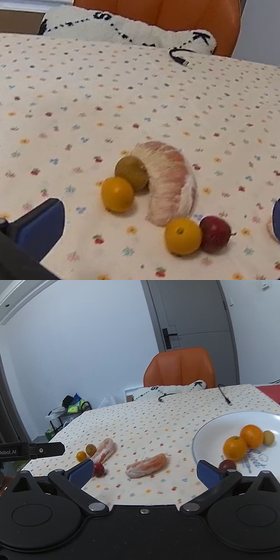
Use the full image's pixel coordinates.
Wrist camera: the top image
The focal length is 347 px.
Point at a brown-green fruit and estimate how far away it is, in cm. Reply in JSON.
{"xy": [131, 173], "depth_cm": 25.9}
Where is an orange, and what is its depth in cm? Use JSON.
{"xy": [118, 194], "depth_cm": 23.7}
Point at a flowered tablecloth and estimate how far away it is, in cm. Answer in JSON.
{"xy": [26, 108], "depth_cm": 33.1}
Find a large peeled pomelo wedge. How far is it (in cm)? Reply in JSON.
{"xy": [172, 186], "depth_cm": 26.1}
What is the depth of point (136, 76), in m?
0.465
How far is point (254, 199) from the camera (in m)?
0.295
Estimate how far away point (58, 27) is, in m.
0.849
